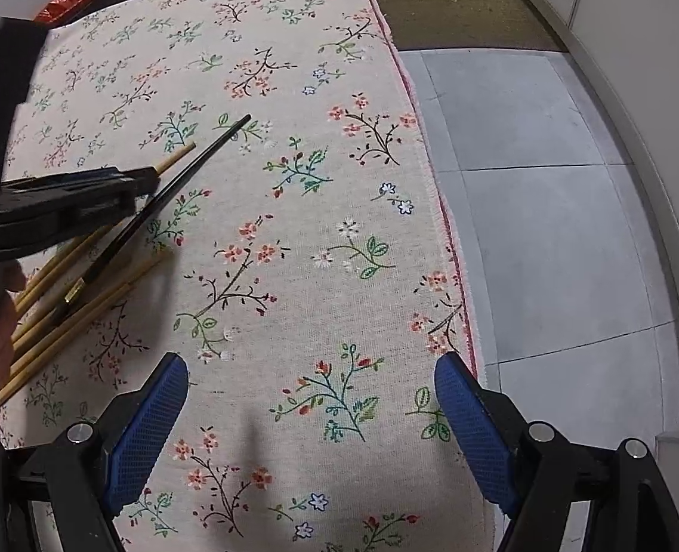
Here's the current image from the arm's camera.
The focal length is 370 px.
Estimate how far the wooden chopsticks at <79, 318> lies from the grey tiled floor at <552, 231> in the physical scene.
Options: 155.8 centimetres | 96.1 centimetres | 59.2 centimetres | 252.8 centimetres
59.2 centimetres
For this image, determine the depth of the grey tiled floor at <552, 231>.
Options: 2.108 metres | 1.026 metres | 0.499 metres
0.499 metres
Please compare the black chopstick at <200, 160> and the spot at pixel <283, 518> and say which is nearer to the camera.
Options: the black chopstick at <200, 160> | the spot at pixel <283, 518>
the spot at pixel <283, 518>
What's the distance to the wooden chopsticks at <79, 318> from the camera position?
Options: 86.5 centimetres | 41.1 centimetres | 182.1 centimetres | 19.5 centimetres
19.5 centimetres
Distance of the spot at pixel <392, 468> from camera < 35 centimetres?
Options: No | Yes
Yes
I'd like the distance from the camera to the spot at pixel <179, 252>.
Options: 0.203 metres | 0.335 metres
0.203 metres
